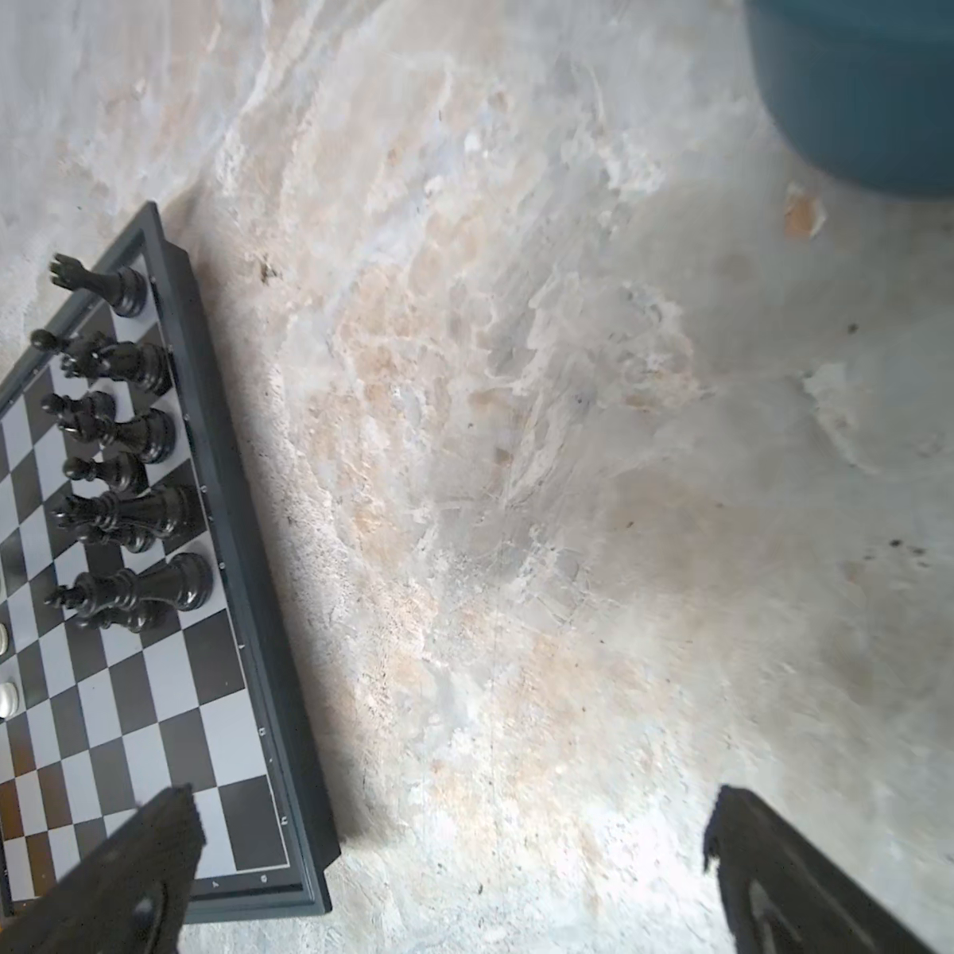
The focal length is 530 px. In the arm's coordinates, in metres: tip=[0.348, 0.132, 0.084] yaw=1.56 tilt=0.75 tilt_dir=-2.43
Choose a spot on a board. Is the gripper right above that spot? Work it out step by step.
Board: at (163, 707)
Where the gripper would land: (558, 727)
Error right in the picture: about -0.153 m
Error up in the picture: about -0.011 m (measured in the arm's xy plane; from this camera angle, the point appears above the landing spot)
Picture right, in the arm's axes = (cos(yaw), sin(yaw)) = (cos(1.56), sin(1.56)) = (0.011, 1.000)
Picture up, in the arm's axes = (-sin(yaw), cos(yaw)) = (-1.000, 0.011)
Move = error right * picture right + error up * picture up = -0.153 * (0.011, 1.000) + (-0.011) * (-1.000, 0.011) = (0.009, -0.153) m
New position = tip + move = (0.348, 0.132) + (0.009, -0.153) = (0.357, -0.021) m
Distance to move = sqrt(0.009^2 + (-0.153)^2) = 0.153 m
Lined up (within 0.02 m)? 0.153 >= 0.02, so no
